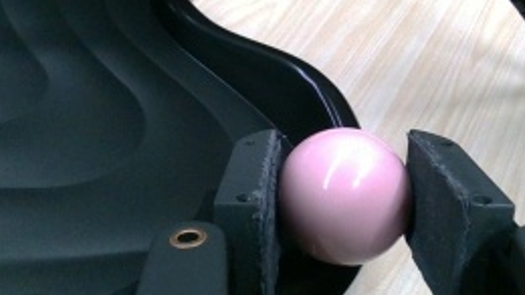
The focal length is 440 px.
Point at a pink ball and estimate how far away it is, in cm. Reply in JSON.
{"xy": [346, 194], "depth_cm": 9.2}
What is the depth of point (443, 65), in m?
0.334
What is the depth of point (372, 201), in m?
0.092
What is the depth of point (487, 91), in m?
0.317
